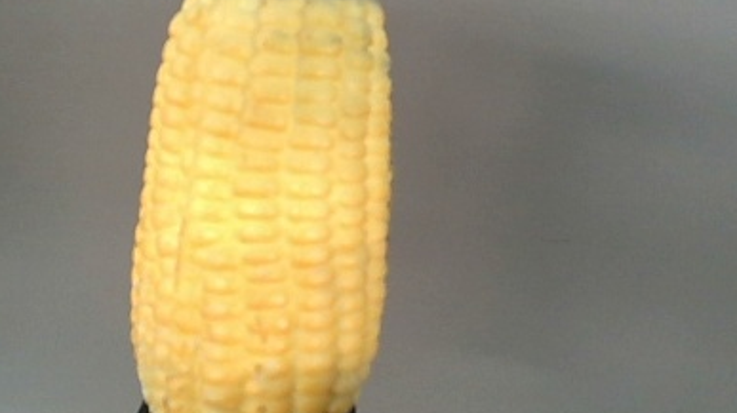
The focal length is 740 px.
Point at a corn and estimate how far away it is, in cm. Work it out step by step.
Position in the image: (267, 181)
Endpoints: (131, 287), (382, 302)
Span in the image = sqrt((382 - 131)^2 + (302 - 287)^2) = 251 px
Physical span: about 4.4 cm
Distance = focal length * physical span / span in the image = 740 * 4.4 / 251 = 13.0 cm
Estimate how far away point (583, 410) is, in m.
0.42
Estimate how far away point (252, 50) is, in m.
0.12
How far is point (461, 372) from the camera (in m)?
0.41
